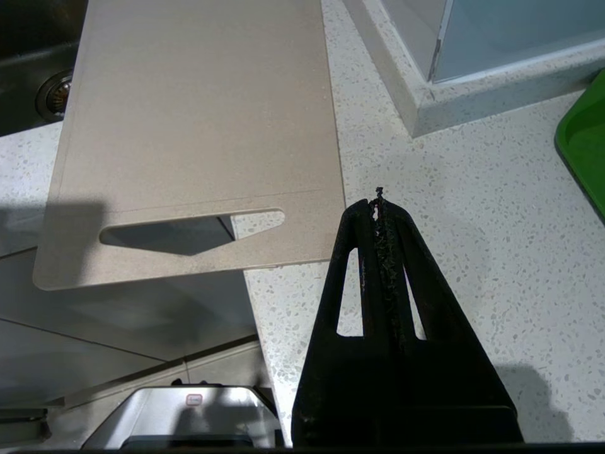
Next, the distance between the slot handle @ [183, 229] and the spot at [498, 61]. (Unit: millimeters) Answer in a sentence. The vector from the slot handle @ [183, 229] to the spot at [498, 61] has a length of 302 millimetres.
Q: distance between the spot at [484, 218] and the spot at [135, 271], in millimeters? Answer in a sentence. The 3D distance between the spot at [484, 218] and the spot at [135, 271] comes to 289 millimetres.
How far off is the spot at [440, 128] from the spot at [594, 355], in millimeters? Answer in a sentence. The spot at [594, 355] and the spot at [440, 128] are 222 millimetres apart.
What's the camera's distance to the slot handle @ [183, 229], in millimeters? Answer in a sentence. The distance between the lens and the slot handle @ [183, 229] is 355 millimetres.
